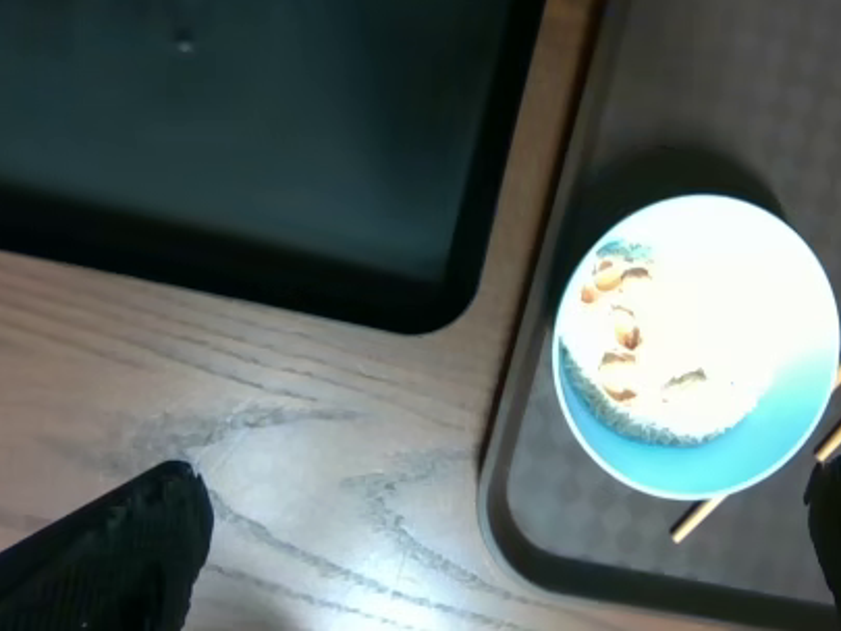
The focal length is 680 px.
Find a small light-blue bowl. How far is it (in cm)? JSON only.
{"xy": [773, 285], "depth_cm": 28.8}
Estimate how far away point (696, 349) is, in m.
0.298
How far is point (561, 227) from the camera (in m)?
0.299
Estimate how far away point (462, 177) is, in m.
0.292
